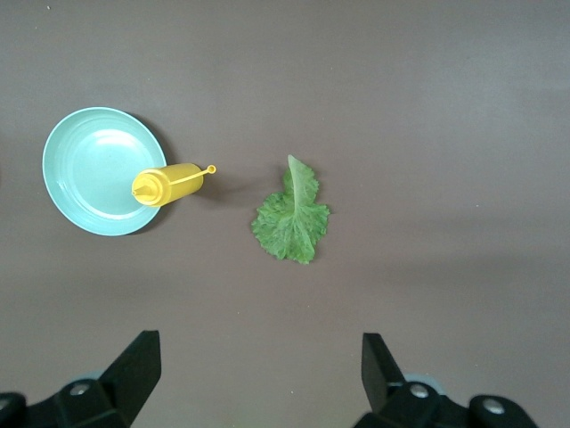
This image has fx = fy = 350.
**Estimate the yellow squeeze bottle's position minus the fingertip point, component-wise along the camera axes x right, y down, z forward, in metres.**
(-0.141, -0.093, 0.238)

**What is the position of the leaf expressed in the camera frame? Axes: x right, y down, z forward. Answer in metres.**
(0.004, 0.015, 0.549)

